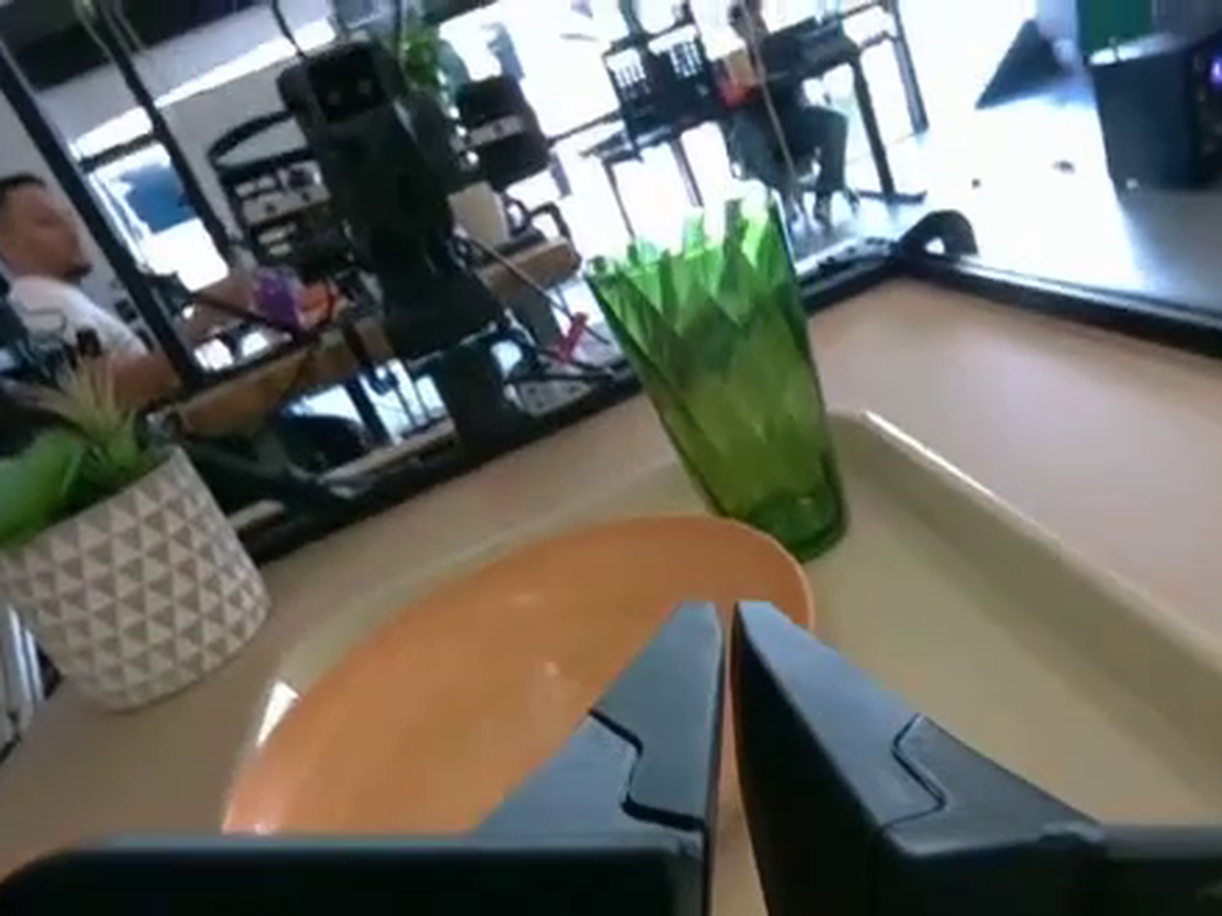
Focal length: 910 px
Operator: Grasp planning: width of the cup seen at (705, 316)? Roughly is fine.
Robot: Close to 7 cm.
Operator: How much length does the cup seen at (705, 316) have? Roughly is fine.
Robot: That's around 15 cm.
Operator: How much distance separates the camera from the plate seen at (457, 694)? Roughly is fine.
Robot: About 43 cm.
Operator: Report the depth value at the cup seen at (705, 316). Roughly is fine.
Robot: The camera is 38 cm from the cup seen at (705, 316).
